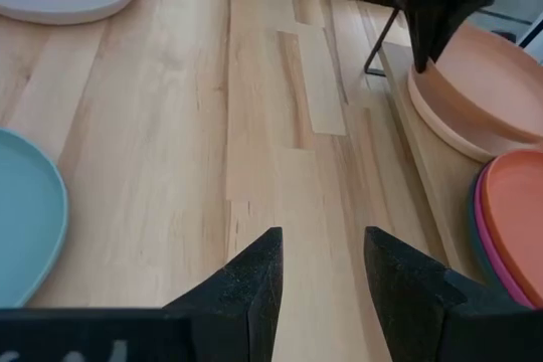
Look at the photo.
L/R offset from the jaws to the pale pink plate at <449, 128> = 14.1 cm to the right
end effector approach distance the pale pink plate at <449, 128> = 22.4 cm
